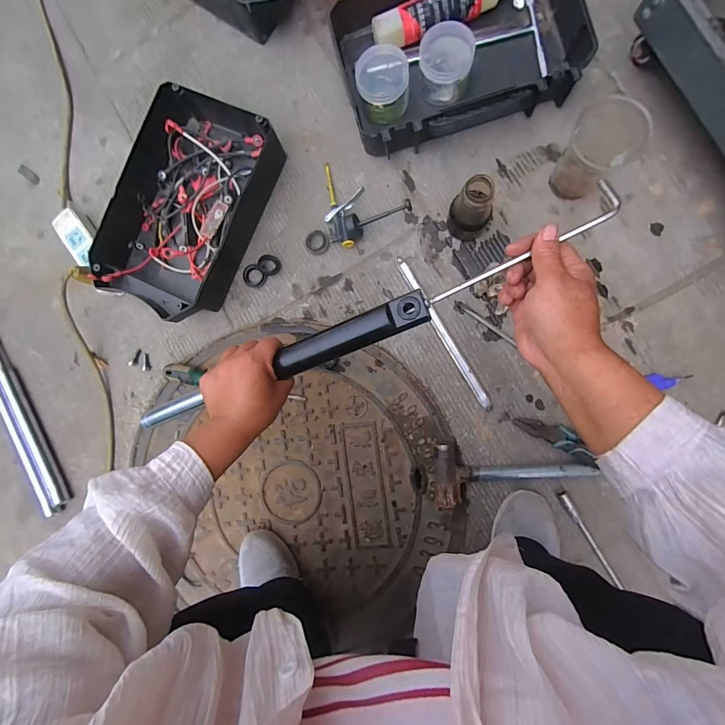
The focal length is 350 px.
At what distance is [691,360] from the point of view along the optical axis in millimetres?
549

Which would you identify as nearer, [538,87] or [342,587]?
[538,87]

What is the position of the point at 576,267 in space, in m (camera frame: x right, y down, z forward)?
(0.185, -0.082, 0.303)

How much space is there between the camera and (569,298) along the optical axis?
0.282 meters

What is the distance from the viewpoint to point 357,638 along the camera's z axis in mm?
601

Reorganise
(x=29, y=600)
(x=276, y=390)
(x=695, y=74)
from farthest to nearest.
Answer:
(x=695, y=74)
(x=276, y=390)
(x=29, y=600)

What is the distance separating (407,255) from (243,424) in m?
0.398

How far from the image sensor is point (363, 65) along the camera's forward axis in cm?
55.8

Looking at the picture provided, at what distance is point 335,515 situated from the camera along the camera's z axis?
2.013 ft

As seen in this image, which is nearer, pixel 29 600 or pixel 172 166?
pixel 29 600

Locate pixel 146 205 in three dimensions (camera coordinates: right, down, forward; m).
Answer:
(-0.395, -0.286, 0.640)

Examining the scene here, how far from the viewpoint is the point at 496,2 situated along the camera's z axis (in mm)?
574

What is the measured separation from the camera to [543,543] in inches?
20.53

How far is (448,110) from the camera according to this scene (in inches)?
21.14

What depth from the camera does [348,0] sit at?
1.858 ft

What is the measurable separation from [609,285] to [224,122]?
72.0 cm

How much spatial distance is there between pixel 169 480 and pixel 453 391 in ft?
1.405

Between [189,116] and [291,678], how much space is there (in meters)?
0.826

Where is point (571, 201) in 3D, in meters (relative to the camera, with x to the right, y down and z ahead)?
(0.341, -0.263, 0.571)

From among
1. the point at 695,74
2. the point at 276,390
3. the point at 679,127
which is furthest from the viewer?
the point at 679,127

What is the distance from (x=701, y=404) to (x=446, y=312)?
0.417 metres

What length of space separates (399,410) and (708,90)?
1.996 feet

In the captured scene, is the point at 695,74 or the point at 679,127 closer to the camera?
the point at 695,74
